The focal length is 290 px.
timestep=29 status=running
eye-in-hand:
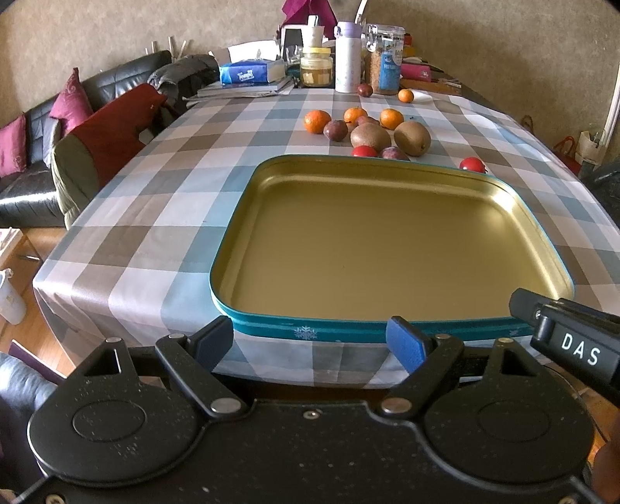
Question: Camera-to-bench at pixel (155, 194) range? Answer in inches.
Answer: 13.2in

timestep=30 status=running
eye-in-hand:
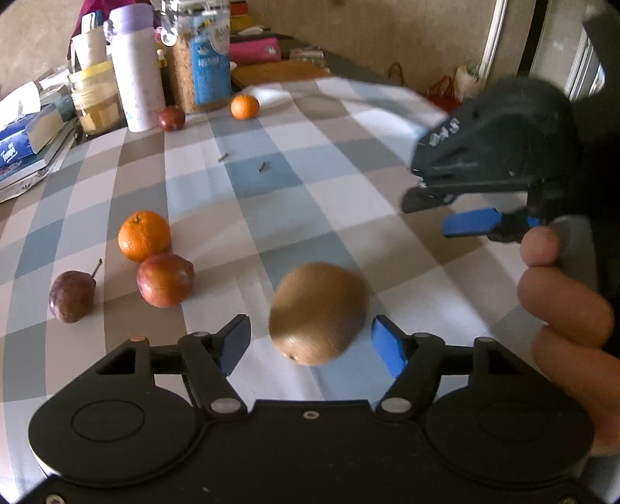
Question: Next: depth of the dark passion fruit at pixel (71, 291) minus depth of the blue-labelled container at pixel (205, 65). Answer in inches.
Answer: -6.3in

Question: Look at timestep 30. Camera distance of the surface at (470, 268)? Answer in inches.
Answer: 8.4in

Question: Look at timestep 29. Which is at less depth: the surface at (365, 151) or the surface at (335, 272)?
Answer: The surface at (335, 272)

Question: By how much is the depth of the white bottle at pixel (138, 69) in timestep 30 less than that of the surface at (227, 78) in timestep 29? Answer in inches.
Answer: 16.5in

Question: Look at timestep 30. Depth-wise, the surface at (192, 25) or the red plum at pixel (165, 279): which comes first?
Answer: The red plum at pixel (165, 279)

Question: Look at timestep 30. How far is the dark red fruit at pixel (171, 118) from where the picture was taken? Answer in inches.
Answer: 12.1in

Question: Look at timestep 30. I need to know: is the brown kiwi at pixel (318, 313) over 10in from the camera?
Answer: Nope

